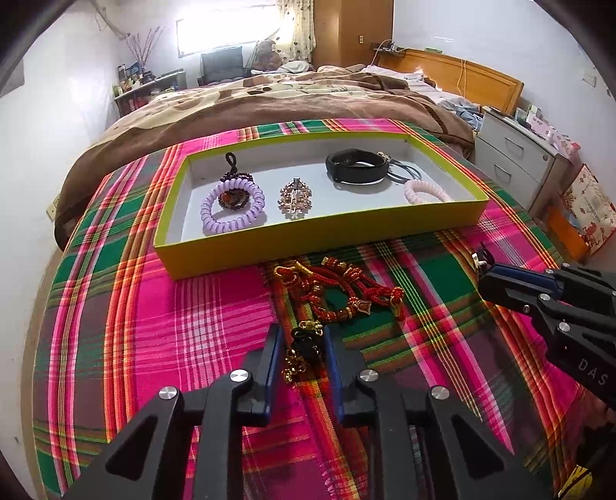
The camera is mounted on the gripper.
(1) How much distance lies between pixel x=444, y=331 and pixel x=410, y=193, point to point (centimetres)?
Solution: 13.5 centimetres
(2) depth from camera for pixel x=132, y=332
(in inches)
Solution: 4.9 inches
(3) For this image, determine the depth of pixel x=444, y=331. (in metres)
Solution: 0.127 metres
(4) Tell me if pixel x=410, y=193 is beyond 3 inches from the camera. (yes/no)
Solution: yes
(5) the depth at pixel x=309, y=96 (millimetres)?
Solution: 740 millimetres
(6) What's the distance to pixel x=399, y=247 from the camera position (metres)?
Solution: 0.171 metres
